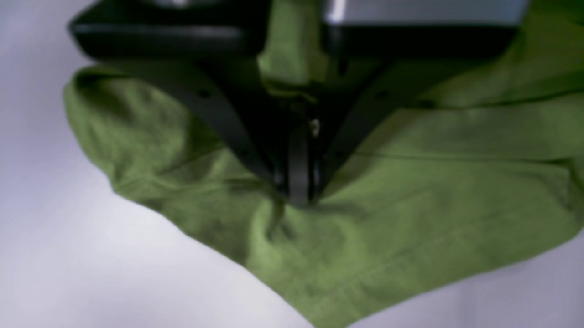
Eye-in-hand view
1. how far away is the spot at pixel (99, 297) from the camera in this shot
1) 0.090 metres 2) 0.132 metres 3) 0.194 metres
2)
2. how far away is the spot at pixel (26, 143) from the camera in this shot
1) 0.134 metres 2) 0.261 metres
1)
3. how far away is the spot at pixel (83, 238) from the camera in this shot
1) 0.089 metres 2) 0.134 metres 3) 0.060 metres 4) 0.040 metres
2)
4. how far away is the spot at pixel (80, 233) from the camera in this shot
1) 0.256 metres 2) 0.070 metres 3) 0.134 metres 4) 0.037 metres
3)
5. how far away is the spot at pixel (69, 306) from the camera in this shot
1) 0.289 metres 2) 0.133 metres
2)
